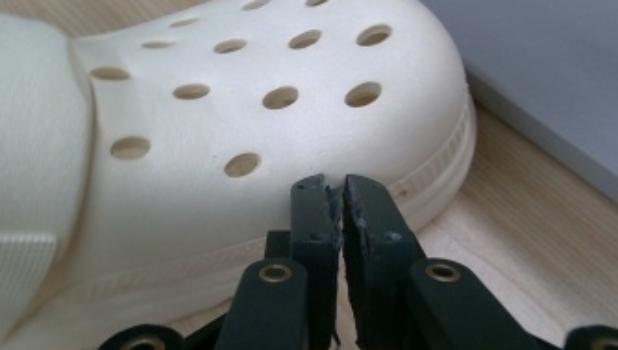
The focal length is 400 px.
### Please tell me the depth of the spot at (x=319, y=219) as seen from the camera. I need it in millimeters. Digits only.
81

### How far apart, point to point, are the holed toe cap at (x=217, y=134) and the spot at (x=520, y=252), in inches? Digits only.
4.5

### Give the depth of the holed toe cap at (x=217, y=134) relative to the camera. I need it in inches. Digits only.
3.7

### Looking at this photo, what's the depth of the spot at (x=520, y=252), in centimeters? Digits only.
14.3

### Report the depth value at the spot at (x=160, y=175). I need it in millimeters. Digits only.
87

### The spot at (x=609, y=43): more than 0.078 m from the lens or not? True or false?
true

